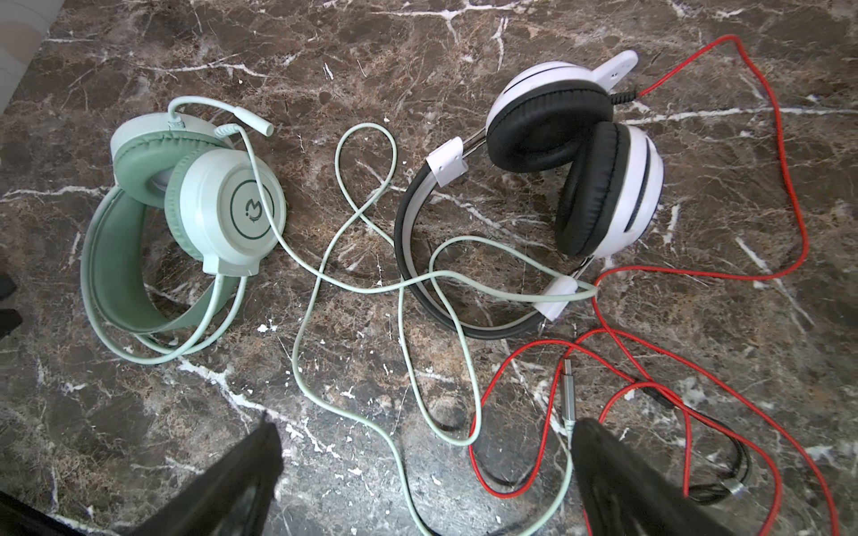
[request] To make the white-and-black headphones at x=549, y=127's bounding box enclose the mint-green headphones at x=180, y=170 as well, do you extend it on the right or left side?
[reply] Left
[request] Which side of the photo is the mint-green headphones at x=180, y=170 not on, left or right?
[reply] Right
